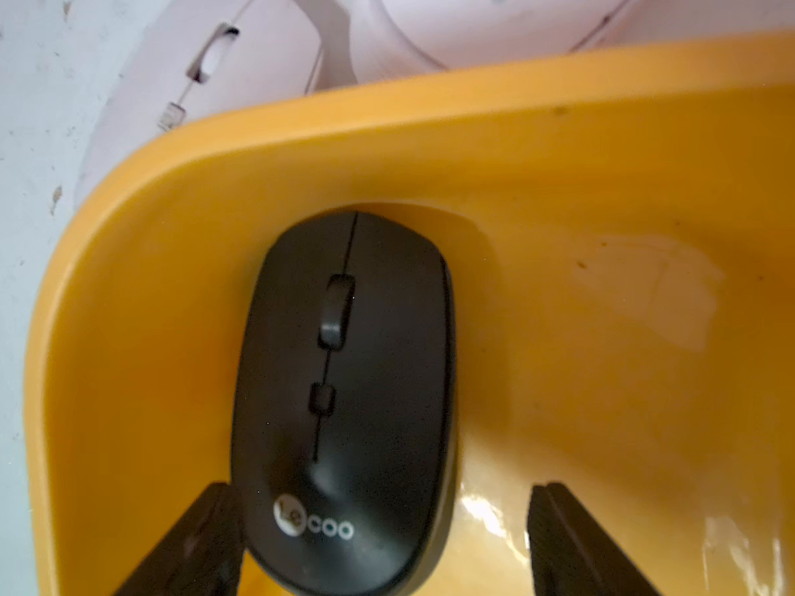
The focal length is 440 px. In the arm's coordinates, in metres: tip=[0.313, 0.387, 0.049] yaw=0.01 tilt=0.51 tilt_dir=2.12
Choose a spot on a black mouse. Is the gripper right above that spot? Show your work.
Black mouse: at (343, 398)
Where the gripper would land: (406, 491)
Error right in the image ~ -0.017 m
Error up in the image ~ 0.018 m
Image right, in the arm's axes = (cos(yaw), sin(yaw)) = (cos(0.01), sin(0.01)) = (1.000, 0.010)
Image up, in the arm's axes = (-sin(yaw), cos(yaw)) = (-0.010, 1.000)
Move = error right * image right + error up * image up = -0.017 * (1.000, 0.010) + 0.018 * (-0.010, 1.000) = (-0.017, 0.018) m
Target = tip + move = (0.313, 0.387) + (-0.017, 0.018) = (0.296, 0.405) m
Distance to move = sqrt((-0.017)**2 + 0.018**2) = 0.025 m
Lined up (within 0.02 m)? 0.025 >= 0.02, so no
